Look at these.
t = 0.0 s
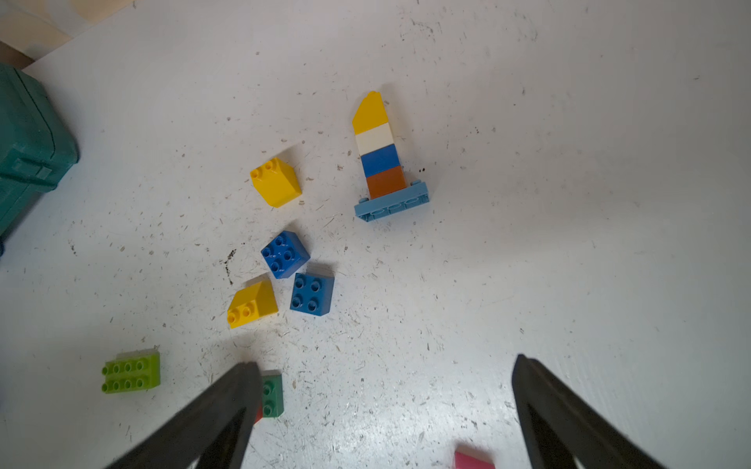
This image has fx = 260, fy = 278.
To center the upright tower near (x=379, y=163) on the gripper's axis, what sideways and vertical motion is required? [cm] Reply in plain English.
The gripper is lined up with the upright tower near (x=379, y=163) once it moves 0.4cm to the left and 3.3cm up.

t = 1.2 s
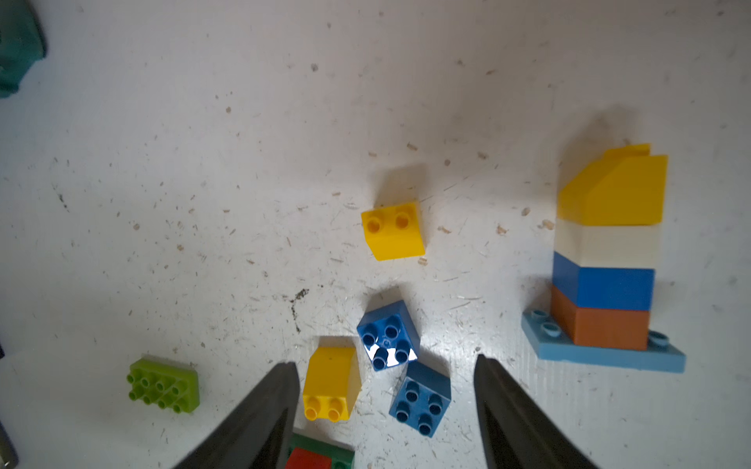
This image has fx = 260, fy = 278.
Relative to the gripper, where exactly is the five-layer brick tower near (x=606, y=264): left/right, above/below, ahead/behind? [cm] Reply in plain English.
Getting the fingertips onto the five-layer brick tower near (x=606, y=264) requires moving 10.8cm to the right, 1.7cm up and 4.5cm forward.

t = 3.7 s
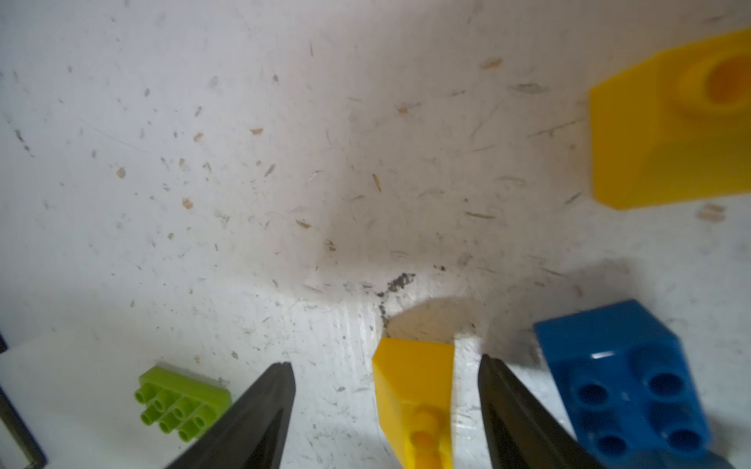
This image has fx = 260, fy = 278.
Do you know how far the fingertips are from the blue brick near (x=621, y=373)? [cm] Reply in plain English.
The gap from the gripper tips to the blue brick near (x=621, y=373) is around 7.1cm.

